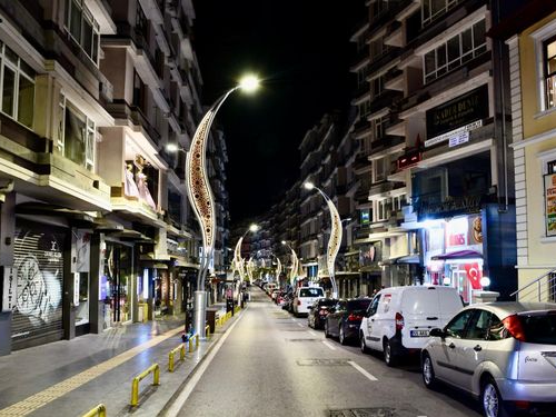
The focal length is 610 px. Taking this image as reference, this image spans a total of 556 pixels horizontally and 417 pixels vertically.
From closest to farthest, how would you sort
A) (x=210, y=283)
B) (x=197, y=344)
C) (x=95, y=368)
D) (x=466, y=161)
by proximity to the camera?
1. (x=95, y=368)
2. (x=197, y=344)
3. (x=466, y=161)
4. (x=210, y=283)

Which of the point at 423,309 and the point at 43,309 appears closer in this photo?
the point at 423,309

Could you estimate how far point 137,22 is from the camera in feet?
88.4

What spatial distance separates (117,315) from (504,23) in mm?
18997

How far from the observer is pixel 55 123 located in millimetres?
16246

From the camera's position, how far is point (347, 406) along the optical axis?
372 inches

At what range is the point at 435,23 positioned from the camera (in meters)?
34.4

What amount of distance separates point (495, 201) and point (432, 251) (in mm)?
7497

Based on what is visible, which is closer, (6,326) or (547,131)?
(6,326)

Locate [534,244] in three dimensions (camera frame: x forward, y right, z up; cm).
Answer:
(2025, 833, -116)

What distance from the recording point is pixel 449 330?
10.7m

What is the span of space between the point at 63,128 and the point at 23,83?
2.68 meters

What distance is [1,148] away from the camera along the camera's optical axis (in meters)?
13.2

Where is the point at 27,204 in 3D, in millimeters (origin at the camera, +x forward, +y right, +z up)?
(15765, -6613, 117)

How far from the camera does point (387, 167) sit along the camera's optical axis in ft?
159

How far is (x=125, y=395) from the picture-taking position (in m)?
9.81

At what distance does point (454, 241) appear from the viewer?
108 ft

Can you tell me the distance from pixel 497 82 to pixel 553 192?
455 inches

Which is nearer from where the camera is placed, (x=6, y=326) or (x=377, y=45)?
(x=6, y=326)

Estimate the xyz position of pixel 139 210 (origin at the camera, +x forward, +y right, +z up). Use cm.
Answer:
(2409, -553, -9)

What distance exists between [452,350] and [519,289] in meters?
10.8

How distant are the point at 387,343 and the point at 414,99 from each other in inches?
955

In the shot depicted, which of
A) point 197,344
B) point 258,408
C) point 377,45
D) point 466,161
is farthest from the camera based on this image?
point 377,45
